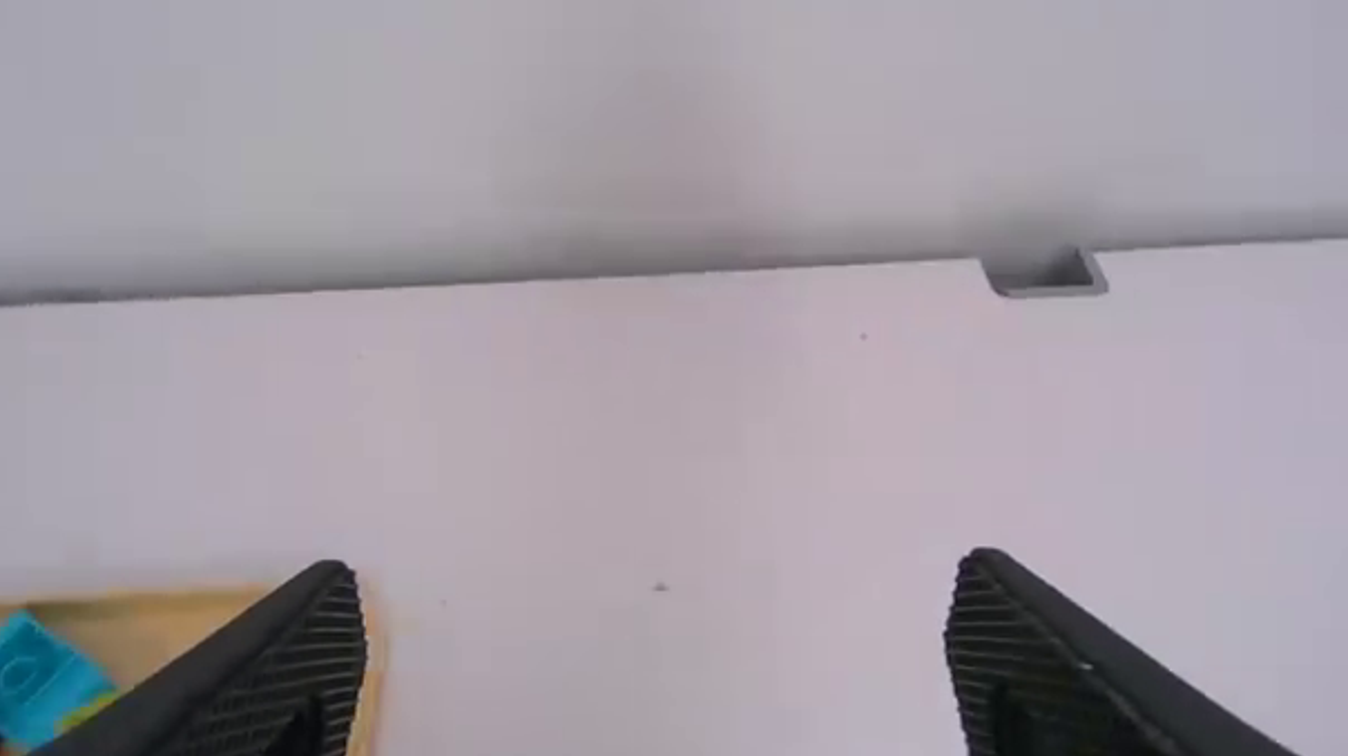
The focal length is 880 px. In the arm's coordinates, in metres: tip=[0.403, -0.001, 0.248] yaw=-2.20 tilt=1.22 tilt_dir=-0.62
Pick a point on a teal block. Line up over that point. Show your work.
Teal block: at (23, 676)
Where the gripper would land: below the picture
Gap right in the picture: about -0.250 m
Gap up in the picture: about 0.082 m
Picture right, in the arm's axes = (cos(yaw), sin(yaw)) = (cos(-2.20), sin(-2.20)) = (-0.589, -0.808)
Picture up, in the arm's axes = (-sin(yaw), cos(yaw)) = (0.808, -0.589)
Move = gap right * picture right + gap up * picture up = -0.250 * (-0.589, -0.808) + 0.082 * (0.808, -0.589) = (0.214, 0.154) m
Target = tip + move = (0.403, -0.001) + (0.214, 0.154) = (0.617, 0.153) m
Distance to move = sqrt(0.214^2 + 0.154^2) = 0.264 m
Lined up to begin with (within 0.02 m)? 0.264 >= 0.02, so no
